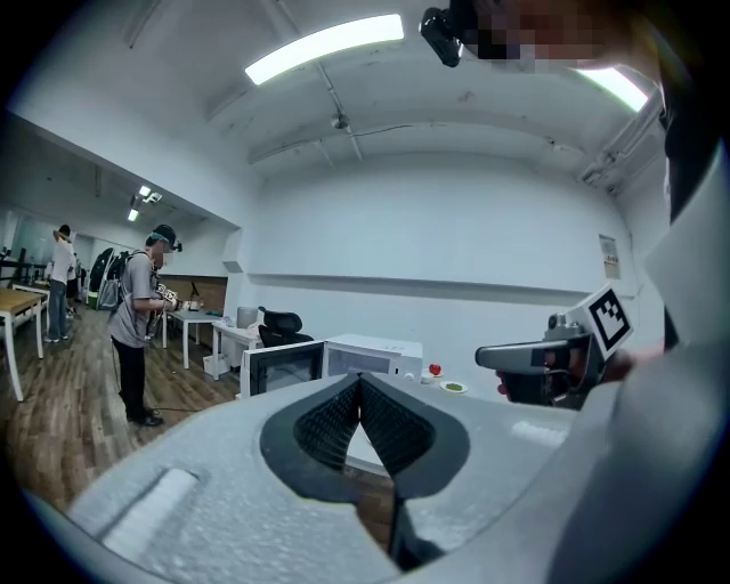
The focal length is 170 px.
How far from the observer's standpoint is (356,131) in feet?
5.161

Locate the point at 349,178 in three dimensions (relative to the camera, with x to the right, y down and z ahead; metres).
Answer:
(-0.161, -1.448, 2.016)

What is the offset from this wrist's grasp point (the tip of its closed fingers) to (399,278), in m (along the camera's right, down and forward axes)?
(0.367, -0.160, 1.577)

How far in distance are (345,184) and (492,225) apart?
1.795 metres

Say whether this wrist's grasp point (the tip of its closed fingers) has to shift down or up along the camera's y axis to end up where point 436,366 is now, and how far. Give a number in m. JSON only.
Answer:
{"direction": "down", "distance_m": 0.470}

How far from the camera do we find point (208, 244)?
274.5cm

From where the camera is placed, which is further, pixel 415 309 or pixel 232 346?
pixel 232 346

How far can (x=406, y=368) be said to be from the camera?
1.945ft

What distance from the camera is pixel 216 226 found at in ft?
8.933

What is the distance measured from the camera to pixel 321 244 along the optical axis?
200.0cm

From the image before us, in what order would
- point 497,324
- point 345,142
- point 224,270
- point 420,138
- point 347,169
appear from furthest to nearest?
point 224,270 > point 347,169 > point 345,142 > point 420,138 > point 497,324

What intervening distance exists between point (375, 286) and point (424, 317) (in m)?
0.610

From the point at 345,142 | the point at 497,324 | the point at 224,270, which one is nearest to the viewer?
the point at 497,324

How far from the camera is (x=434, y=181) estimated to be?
5.573 ft

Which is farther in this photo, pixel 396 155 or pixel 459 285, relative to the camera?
pixel 396 155

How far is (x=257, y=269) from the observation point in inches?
89.77

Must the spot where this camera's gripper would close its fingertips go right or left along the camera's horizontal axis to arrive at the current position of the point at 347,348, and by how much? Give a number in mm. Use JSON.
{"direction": "left", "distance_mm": 71}

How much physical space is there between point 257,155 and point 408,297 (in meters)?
3.069

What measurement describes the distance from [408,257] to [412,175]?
1047 mm

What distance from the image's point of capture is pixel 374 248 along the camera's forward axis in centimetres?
179.7

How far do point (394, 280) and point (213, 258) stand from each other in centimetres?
327.2

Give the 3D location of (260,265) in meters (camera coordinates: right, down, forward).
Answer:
(-1.463, -0.353, 2.273)

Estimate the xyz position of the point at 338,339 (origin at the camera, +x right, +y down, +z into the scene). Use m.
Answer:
(-0.117, 0.246, 0.826)

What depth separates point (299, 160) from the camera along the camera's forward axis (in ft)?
7.028

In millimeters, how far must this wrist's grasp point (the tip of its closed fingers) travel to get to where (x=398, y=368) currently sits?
568

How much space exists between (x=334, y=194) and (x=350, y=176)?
1.086 feet
